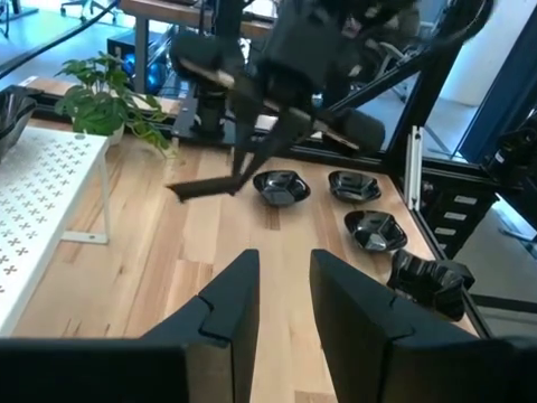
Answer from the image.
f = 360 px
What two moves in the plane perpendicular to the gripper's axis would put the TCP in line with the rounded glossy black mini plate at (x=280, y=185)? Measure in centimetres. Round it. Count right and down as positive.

[3, 10]

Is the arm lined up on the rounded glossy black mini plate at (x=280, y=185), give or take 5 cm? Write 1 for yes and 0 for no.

0

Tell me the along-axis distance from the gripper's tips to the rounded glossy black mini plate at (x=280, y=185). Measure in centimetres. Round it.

43

